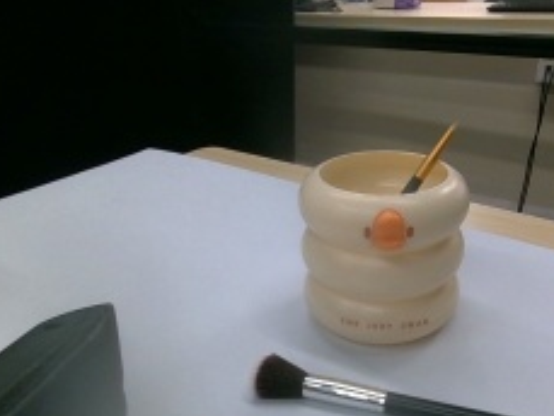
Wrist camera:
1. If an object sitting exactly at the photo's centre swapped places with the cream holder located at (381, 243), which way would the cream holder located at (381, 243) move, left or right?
left
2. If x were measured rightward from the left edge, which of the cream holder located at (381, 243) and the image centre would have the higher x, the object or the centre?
the object
